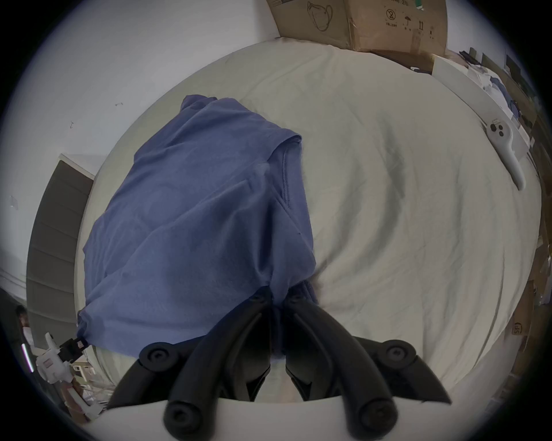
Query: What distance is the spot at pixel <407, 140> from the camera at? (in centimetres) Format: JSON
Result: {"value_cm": 12.1}
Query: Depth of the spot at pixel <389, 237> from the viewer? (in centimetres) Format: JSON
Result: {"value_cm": 10.3}
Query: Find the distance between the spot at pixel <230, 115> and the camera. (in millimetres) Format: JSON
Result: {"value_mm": 188}
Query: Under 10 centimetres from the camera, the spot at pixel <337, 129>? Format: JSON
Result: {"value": false}
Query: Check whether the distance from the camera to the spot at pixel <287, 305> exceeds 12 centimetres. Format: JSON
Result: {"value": false}
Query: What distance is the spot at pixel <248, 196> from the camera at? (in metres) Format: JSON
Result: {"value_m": 0.137}
